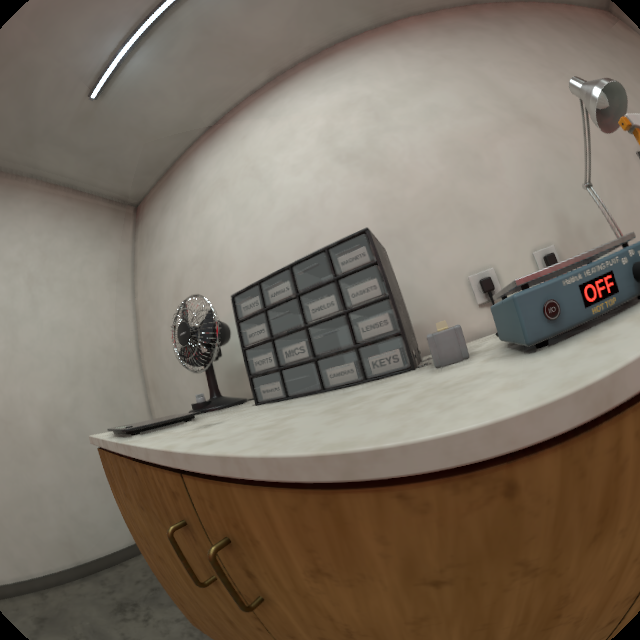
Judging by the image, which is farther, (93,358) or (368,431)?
(93,358)

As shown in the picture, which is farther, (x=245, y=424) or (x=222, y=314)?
(x=222, y=314)

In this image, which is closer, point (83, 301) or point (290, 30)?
point (290, 30)

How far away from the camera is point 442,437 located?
0.123m

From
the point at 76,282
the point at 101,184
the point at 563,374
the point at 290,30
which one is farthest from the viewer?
the point at 101,184

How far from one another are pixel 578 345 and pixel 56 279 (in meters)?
2.050

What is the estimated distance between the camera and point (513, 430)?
0.343 ft

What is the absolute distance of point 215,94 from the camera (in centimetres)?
103.4

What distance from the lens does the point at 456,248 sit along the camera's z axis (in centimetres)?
66.0

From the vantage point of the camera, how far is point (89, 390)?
1.061 metres

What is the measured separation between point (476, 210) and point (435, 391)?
661 millimetres

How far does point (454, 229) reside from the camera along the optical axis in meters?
0.661

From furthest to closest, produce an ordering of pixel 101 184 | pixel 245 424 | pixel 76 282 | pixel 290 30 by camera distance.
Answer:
1. pixel 101 184
2. pixel 76 282
3. pixel 290 30
4. pixel 245 424

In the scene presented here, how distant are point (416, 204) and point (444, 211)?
0.091 metres

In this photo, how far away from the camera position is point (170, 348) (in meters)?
1.263

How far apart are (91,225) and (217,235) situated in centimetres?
120.7

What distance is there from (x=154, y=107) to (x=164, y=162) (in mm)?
484

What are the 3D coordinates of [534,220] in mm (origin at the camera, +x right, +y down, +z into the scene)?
(629, -292, 542)

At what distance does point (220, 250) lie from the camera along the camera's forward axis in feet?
3.589

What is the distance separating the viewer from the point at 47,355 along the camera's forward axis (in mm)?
870

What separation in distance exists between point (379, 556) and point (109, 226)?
7.380ft

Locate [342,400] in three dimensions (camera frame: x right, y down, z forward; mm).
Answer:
(32, 116, 363)

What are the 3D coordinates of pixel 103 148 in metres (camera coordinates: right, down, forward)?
(-1.398, -1.108, 1.002)
